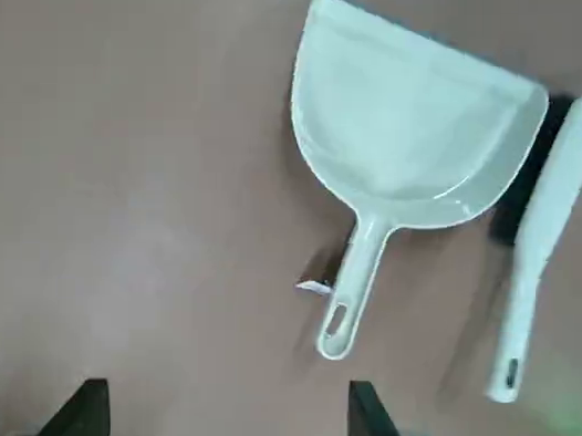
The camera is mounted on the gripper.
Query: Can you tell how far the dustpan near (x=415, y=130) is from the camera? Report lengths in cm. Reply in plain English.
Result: Along the camera's viewing axis, the dustpan near (x=415, y=130) is 40.8 cm out.
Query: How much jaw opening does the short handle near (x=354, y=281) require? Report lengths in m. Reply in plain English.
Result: To fit around the short handle near (x=354, y=281), the fingers should spread 0.031 m.
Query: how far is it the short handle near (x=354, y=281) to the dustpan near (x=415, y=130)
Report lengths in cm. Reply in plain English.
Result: Measured point to point, the short handle near (x=354, y=281) and the dustpan near (x=415, y=130) are 15.8 cm apart.
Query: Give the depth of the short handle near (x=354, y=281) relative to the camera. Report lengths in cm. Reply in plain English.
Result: The short handle near (x=354, y=281) appears at a camera distance of 38.6 cm.
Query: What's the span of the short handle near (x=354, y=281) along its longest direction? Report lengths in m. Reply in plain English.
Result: The estimated length of the short handle near (x=354, y=281) is 0.130 m.
